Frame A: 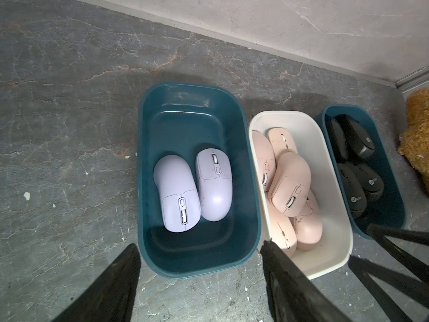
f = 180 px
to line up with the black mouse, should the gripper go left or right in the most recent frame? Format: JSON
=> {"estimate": "right"}
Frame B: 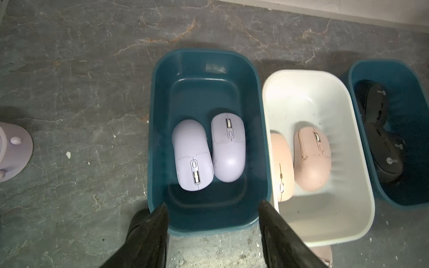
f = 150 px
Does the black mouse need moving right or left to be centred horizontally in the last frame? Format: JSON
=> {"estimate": "left"}
